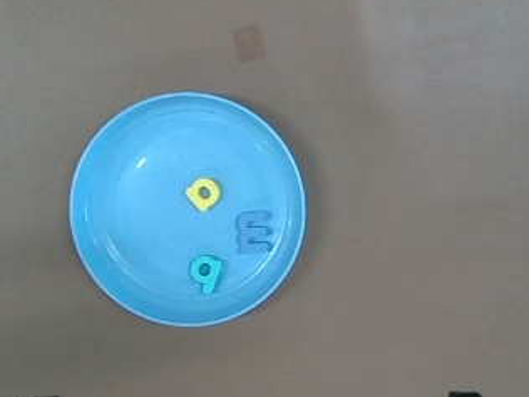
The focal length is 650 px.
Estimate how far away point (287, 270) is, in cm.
54.9
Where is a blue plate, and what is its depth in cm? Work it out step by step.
Pixel: (119, 257)
Opposite edges: (69, 210), (305, 210)
Apparent size = 305 - 69 = 236 px
True size: about 19.8 cm
Depth = focal length * true size / apparent size = 650 * 19.8 / 236 = 54.5 cm
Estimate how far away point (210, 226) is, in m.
0.565
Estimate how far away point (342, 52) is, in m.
0.560
